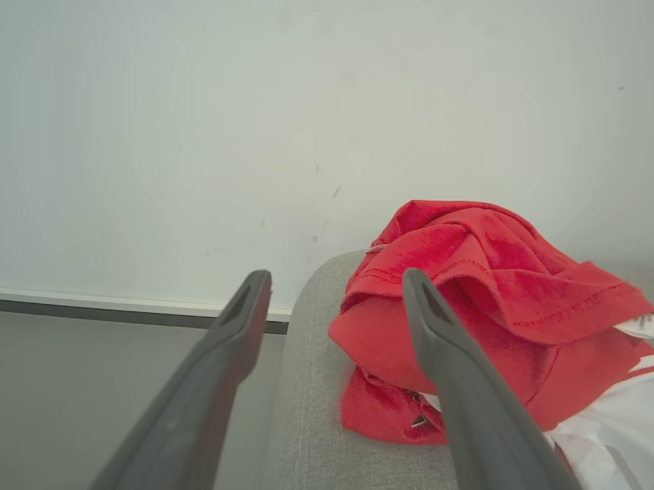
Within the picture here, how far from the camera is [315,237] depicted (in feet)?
1.90

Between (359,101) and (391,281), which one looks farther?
(359,101)

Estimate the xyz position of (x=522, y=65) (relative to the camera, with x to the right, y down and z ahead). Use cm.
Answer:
(24.2, -22.4, 40.7)

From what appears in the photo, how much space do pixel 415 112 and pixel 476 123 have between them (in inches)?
3.31

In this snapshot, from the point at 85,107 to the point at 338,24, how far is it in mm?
384

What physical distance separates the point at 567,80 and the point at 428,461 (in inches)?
18.53

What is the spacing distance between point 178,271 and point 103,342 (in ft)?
0.71

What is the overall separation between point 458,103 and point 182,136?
1.292 ft

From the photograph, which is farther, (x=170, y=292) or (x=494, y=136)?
(x=170, y=292)

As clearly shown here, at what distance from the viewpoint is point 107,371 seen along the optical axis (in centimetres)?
61.7

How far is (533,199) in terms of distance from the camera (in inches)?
19.36

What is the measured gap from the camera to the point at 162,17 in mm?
437

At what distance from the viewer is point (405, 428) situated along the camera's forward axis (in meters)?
0.20

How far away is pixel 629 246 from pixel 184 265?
2.572 feet

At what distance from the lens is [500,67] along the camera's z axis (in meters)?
0.41

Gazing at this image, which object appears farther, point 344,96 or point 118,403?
point 118,403

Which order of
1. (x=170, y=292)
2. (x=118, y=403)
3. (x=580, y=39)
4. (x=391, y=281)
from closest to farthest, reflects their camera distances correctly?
(x=391, y=281)
(x=580, y=39)
(x=118, y=403)
(x=170, y=292)

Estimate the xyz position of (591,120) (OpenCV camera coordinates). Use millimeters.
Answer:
(354, -168, 424)

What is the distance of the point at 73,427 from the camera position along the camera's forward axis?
20.81 inches

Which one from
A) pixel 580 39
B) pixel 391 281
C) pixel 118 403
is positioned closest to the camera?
pixel 391 281

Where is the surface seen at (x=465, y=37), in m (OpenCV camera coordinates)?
(0.167, -0.250, 0.401)

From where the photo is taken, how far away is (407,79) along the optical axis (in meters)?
0.44

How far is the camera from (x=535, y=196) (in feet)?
1.60
